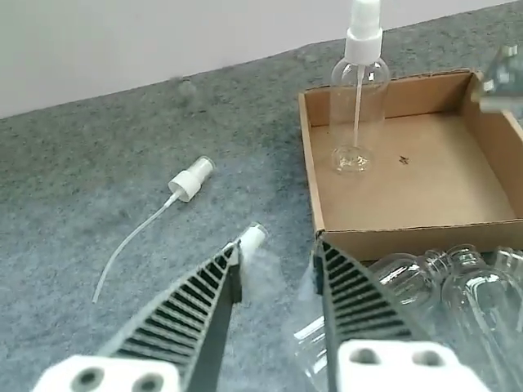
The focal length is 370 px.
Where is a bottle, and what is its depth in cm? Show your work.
Position in the image: (360, 77)
Opposite edges: (331, 84), (387, 88)
Size in the image = √((387 - 331)² + (88 - 84)²) = 56 px
Real size ≈ 3.9 cm
Depth = focal length × real size / size in the image = 370 × 3.9 / 56 = 25.8 cm
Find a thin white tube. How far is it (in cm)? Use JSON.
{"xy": [175, 195], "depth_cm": 31.6}
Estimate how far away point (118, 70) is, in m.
0.43
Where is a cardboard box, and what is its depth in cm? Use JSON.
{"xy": [456, 191], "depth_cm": 28.7}
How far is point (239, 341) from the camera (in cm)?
23.8
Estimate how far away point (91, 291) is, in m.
0.28
